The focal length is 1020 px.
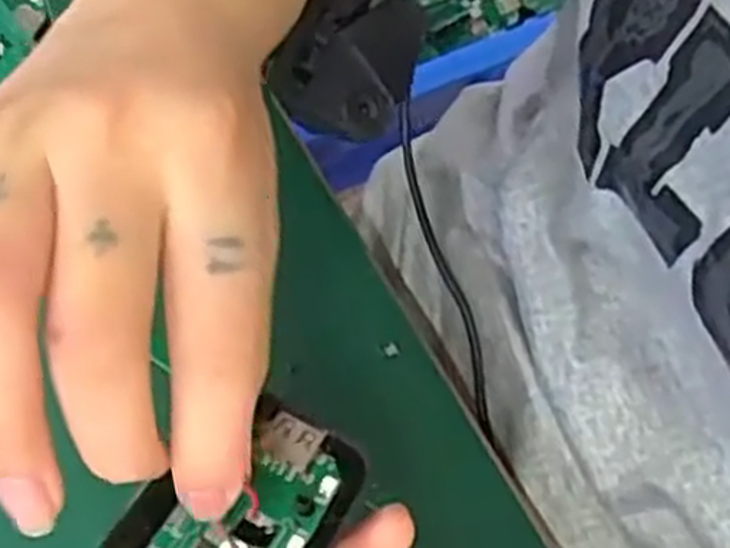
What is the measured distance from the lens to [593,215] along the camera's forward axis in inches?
13.39

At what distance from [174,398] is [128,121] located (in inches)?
2.22

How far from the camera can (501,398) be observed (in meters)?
0.403

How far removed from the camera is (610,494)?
1.198ft

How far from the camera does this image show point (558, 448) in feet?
1.260

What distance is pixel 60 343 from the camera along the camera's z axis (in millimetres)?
179

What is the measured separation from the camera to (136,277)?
0.610 feet

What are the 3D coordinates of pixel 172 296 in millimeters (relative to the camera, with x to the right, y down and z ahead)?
(-38, 4, 196)

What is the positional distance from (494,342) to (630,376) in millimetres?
56

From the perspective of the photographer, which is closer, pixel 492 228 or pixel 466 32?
pixel 492 228

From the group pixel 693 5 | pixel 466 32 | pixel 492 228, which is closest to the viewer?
pixel 693 5

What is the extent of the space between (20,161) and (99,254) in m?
0.028

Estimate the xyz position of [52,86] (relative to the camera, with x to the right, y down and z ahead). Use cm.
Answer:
(-6.6, -4.0, 20.8)

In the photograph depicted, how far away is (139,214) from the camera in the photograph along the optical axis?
0.189 meters

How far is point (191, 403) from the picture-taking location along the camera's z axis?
20.2 cm

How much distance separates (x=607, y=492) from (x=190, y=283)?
21.7cm

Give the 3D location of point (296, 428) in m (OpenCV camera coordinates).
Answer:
(-0.017, 0.036, 0.240)

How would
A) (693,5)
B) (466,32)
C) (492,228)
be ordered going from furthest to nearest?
(466,32)
(492,228)
(693,5)

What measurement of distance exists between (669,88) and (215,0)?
118 mm

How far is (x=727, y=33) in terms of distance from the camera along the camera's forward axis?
259mm

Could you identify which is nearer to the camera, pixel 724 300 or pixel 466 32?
pixel 724 300
